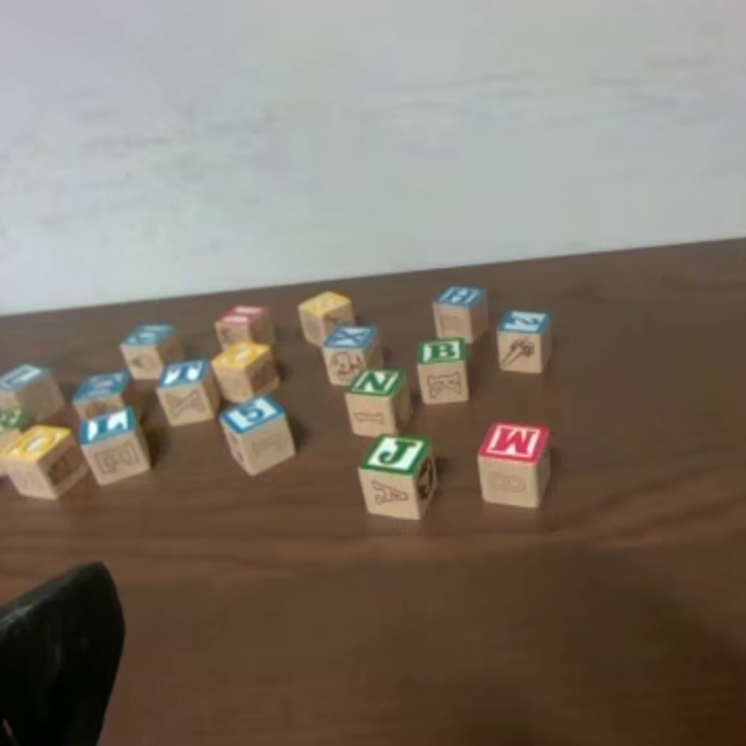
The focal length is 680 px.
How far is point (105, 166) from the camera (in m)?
0.57
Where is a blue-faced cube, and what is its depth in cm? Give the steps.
Pixel: (258, 432)
Opposite edges: (247, 403), (270, 466)
Apparent span = √((270 - 247)² + (466 - 403)²) = 67 px
True span ≈ 3.9 cm
Depth = focal length · true span / apparent span = 680 · 3.9 / 67 = 39.6 cm
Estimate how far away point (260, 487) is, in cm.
38.1
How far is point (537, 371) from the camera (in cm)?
44.9
